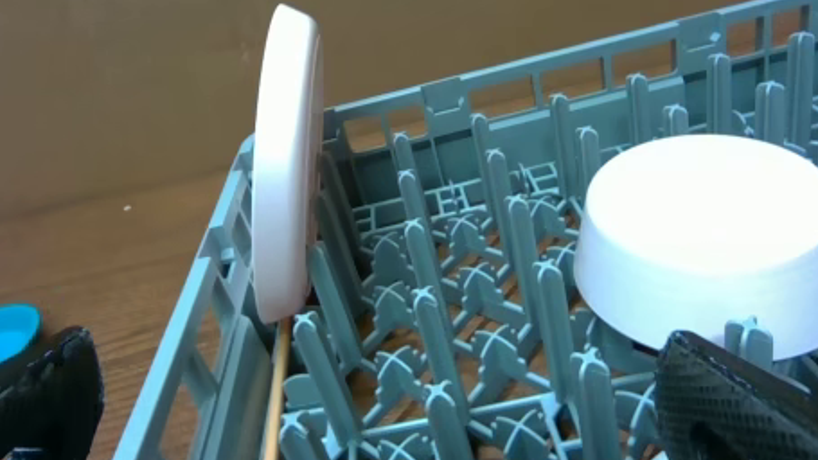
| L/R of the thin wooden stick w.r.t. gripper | Left |
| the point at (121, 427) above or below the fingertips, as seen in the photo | Below |
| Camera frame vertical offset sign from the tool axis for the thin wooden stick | Down |
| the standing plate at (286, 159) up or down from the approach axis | Down |
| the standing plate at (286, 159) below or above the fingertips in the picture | Above |
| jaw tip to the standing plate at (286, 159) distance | 0.174 m |
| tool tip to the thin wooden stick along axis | 0.148 m |
